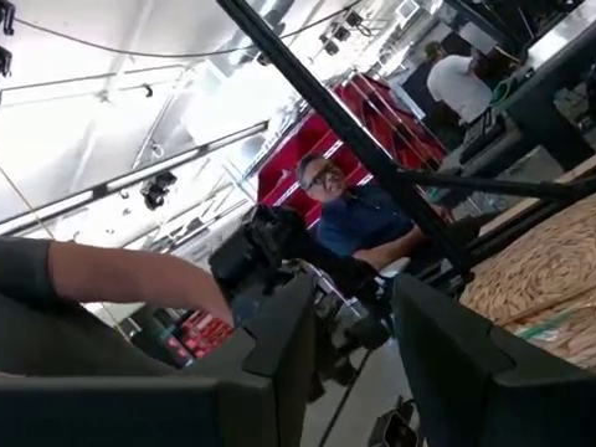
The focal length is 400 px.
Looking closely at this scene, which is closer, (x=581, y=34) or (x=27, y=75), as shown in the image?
(x=581, y=34)

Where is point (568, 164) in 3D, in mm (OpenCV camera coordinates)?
(682, -149, 975)

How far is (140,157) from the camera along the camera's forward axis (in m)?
4.016

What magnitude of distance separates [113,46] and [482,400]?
11.589 feet

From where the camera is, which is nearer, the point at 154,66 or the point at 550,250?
the point at 550,250

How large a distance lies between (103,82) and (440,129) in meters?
2.808

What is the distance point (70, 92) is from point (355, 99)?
6.962ft

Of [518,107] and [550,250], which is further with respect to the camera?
[518,107]

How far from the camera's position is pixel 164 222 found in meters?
4.510

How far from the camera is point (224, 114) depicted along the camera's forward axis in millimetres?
3893

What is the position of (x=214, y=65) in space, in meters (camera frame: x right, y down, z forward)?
(-0.782, -1.484, 3.807)

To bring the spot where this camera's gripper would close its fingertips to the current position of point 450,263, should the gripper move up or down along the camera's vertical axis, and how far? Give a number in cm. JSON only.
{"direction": "down", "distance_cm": 6.1}

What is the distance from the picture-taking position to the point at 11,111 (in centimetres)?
280.5

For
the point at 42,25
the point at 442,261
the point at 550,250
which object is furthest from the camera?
the point at 42,25

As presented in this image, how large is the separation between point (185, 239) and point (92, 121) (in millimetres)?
1629

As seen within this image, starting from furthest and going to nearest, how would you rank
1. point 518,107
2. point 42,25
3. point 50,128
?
point 50,128 > point 42,25 > point 518,107

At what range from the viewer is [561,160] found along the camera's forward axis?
97.6 centimetres

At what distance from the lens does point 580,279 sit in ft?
1.472

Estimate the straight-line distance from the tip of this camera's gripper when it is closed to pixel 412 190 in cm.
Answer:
68.0

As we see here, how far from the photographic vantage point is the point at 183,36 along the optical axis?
3.442 m

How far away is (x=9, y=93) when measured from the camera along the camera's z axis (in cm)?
272.3

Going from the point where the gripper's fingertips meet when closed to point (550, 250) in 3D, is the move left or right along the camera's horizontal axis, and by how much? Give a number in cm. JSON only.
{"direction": "right", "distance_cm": 34.6}

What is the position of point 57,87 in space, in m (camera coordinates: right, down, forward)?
(-1.723, -0.977, 2.958)

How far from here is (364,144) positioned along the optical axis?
2.472 ft

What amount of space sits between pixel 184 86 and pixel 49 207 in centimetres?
173.8

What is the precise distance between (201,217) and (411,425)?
422.5 cm

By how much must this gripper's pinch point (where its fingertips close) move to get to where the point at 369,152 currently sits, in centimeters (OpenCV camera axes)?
(11.9, -15.3, 64.5)
